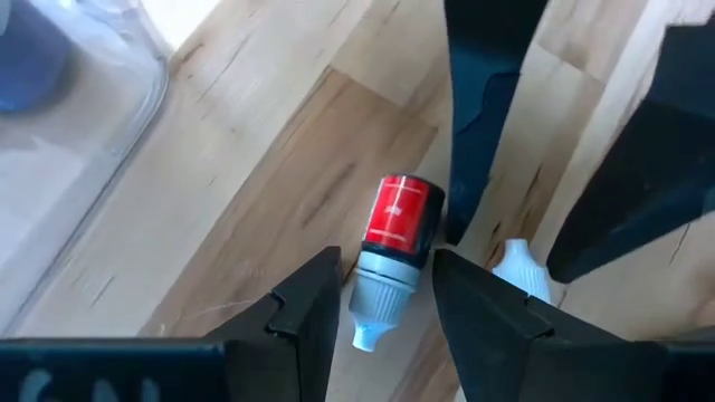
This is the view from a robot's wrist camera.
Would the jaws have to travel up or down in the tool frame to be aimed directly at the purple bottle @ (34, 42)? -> up
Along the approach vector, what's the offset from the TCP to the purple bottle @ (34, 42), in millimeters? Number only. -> 33
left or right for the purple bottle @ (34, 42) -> left
